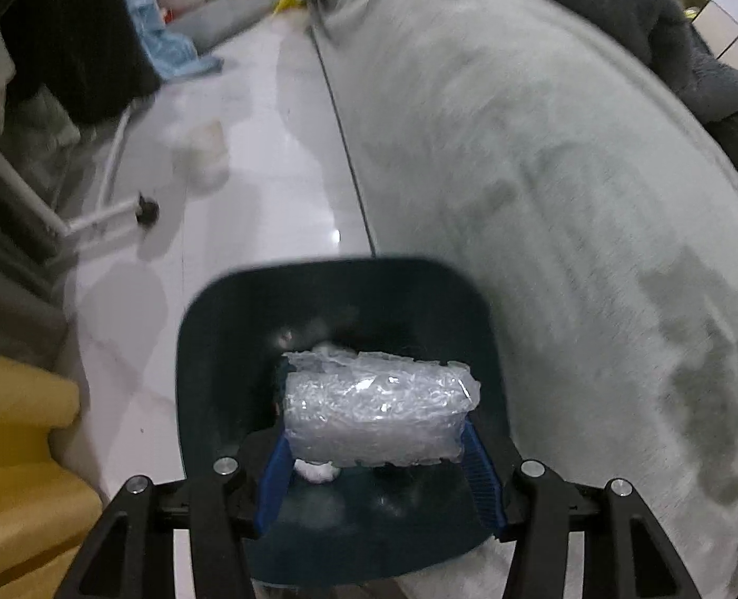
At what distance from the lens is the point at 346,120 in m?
0.491

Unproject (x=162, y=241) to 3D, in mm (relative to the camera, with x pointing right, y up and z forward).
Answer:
(-378, 112, 501)

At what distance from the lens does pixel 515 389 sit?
19.5 centimetres

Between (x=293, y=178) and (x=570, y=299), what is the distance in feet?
1.810

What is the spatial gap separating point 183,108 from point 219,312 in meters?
0.744

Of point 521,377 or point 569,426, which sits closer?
point 569,426

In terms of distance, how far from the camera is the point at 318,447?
3.64 inches

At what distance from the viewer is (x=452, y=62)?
0.203 metres

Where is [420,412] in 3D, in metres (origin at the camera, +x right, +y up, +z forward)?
(0.015, -0.034, 0.092)

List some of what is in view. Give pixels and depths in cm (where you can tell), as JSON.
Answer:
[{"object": "dark bin", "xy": [212, 342], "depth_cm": 21.3}, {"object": "white crumpled scrap", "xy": [317, 471]}, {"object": "bed", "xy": [565, 237], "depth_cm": 14.5}]

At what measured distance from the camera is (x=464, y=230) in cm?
22.1

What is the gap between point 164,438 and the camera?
400mm

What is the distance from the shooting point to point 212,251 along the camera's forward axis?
0.509 metres

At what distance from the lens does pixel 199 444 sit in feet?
0.586

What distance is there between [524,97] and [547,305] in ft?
0.425

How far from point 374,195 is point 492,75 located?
9.77 inches

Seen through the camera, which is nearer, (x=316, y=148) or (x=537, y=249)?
(x=537, y=249)

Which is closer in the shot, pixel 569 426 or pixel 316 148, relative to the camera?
pixel 569 426
